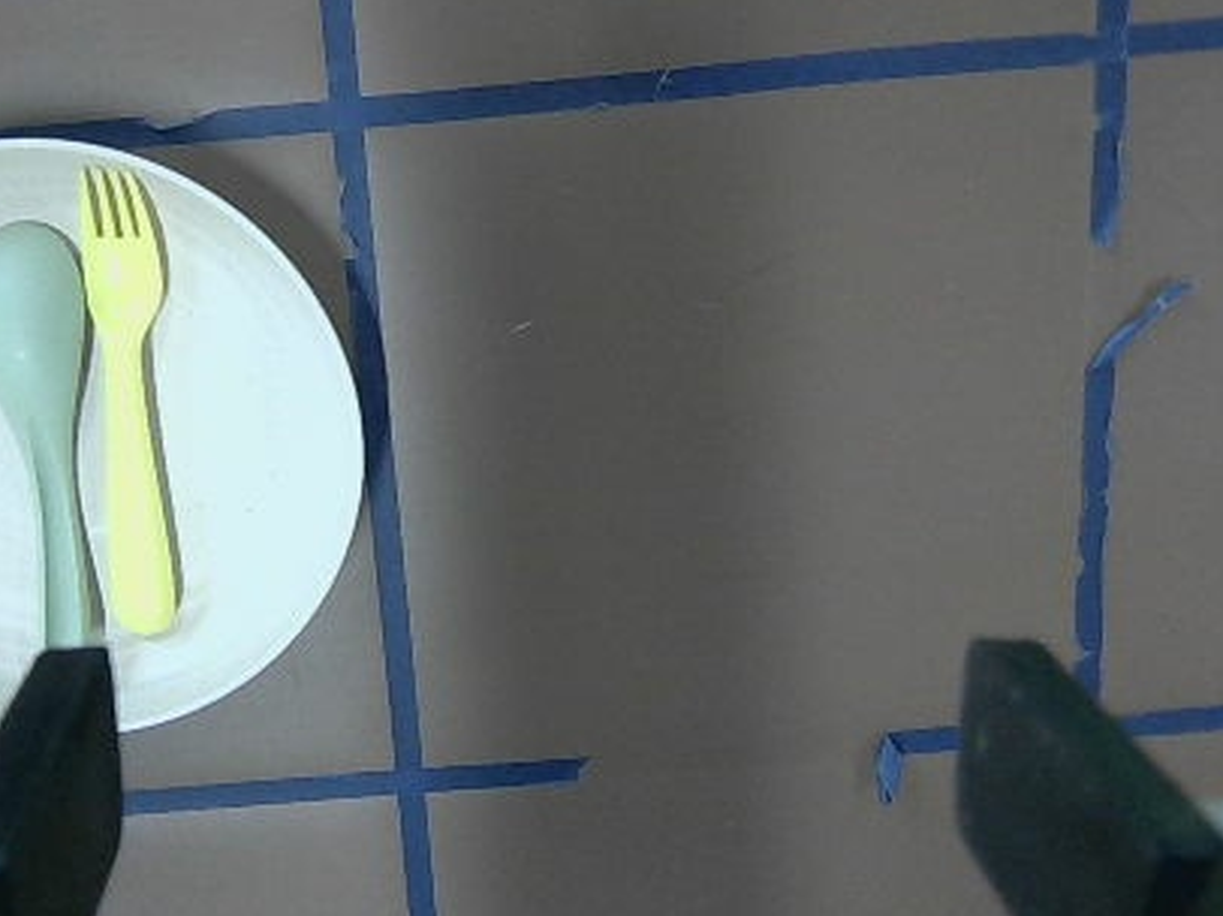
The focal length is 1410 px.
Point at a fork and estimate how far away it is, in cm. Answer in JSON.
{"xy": [118, 221], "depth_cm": 44.2}
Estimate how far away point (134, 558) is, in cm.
46.7
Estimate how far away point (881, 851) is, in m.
0.51
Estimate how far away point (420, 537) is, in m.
0.48
